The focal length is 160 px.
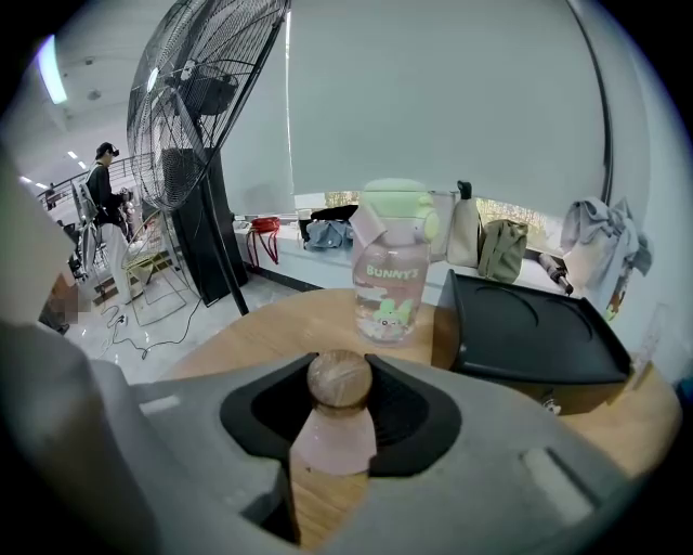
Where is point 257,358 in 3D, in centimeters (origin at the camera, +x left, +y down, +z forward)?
(10.8, 10.4, 18.0)

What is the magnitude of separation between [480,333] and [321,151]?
101.6 cm

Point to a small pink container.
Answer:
(334, 443)

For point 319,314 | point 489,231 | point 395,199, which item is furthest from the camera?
point 489,231

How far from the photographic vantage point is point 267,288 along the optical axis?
1165 mm

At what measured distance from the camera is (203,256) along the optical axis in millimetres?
885

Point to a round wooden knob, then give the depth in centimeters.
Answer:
(338, 377), 7.9 centimeters

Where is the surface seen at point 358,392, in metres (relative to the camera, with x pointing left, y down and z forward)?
(-0.008, 0.063, 0.076)

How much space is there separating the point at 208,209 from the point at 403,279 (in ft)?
1.946

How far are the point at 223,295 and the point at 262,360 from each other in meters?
1.202

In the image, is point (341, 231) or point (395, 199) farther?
point (341, 231)

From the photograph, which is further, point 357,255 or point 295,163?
point 295,163

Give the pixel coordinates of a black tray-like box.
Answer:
(532, 326)

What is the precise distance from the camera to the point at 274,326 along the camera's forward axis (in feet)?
0.754

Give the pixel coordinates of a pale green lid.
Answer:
(394, 201)

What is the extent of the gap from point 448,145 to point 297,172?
833mm

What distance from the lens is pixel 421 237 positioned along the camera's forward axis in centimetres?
12.4

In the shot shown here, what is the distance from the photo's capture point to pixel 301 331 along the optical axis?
0.222 m

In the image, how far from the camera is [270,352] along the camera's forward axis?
0.616ft

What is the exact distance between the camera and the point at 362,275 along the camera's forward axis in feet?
0.508

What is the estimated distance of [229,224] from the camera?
3.295ft
